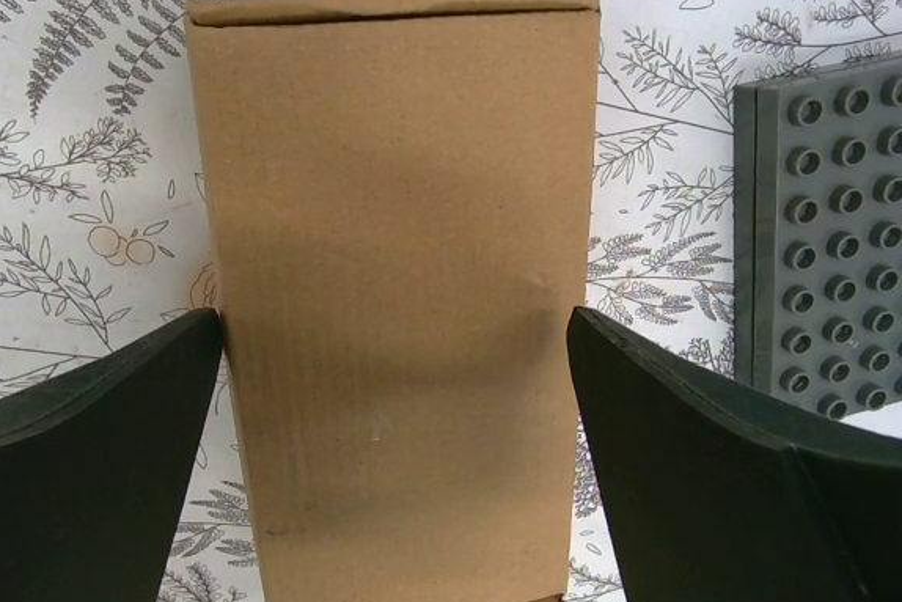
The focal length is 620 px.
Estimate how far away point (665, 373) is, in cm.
10.0
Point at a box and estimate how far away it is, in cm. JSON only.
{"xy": [396, 140], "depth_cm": 13.6}
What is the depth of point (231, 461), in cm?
21.2
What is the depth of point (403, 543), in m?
0.170
